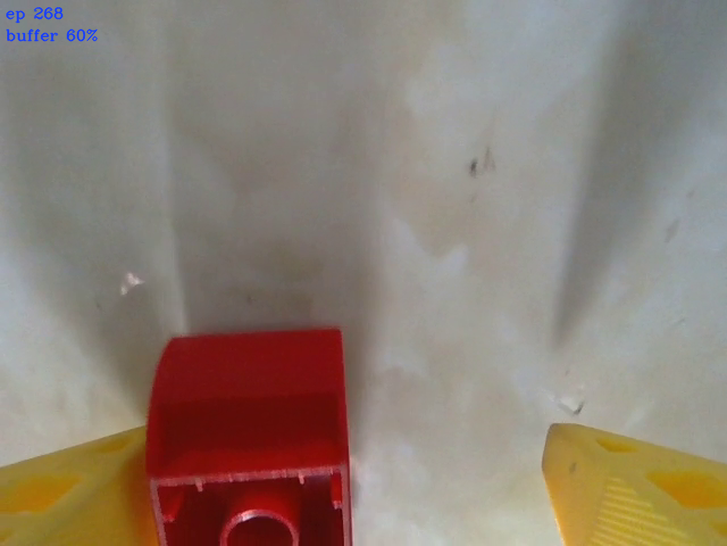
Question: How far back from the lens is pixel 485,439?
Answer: Roughly 99 mm from the viewpoint.

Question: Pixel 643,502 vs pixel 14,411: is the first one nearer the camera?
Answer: Yep.

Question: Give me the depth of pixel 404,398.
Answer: Depth: 95 mm.

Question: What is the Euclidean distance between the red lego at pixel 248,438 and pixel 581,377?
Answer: Straight line: 71 mm.

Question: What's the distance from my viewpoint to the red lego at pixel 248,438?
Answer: That's 74 mm.

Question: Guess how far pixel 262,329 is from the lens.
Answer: It's 89 mm away.

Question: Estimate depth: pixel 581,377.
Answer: Roughly 98 mm from the viewpoint.

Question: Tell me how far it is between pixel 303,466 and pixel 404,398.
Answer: About 30 mm apart.

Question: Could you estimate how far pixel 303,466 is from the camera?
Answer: Maybe 72 mm.

